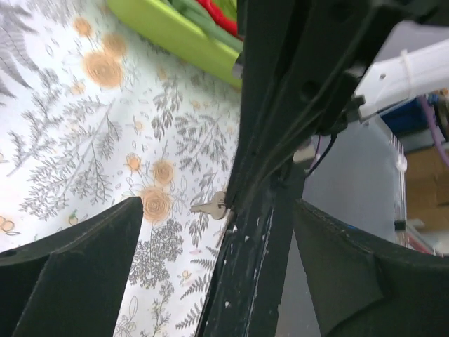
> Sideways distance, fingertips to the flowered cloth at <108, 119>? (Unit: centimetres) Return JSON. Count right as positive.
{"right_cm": -12.7}
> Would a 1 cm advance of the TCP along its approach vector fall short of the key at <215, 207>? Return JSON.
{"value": true}
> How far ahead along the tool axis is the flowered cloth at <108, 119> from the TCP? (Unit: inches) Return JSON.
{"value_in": 6.5}
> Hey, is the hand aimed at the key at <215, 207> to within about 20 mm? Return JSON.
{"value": false}
